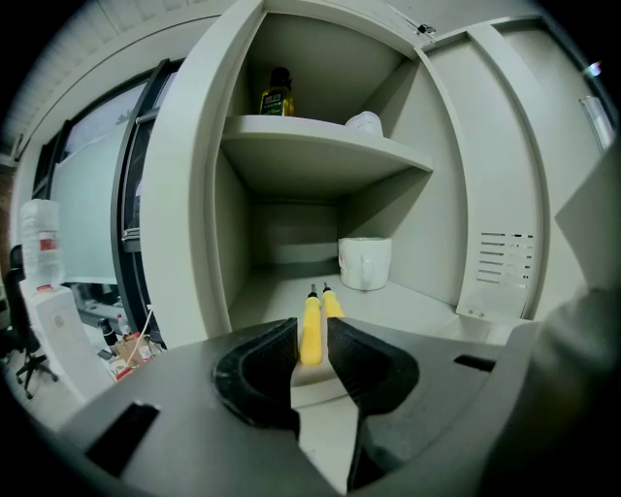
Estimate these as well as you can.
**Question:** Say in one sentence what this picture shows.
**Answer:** A gripper is facing an open, pale cabinet that holds a few items on its shelves, with part of a room visible to the left.

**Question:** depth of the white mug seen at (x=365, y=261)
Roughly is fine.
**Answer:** About 23 centimetres.

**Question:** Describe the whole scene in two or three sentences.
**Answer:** A gripper with black fingers is in front of an open, pale cabinet, with slim yellow objects with dark tips near the fingers. The cabinet has a dark-capped bottle and a white object on the upper shelf, and a white mug below. To the left are windows, a water dispenser with a large bottle on top and part of an office chair.

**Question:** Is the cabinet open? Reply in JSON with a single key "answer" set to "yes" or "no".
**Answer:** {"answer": "yes"}

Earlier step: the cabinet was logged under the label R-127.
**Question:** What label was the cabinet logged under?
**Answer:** R-127

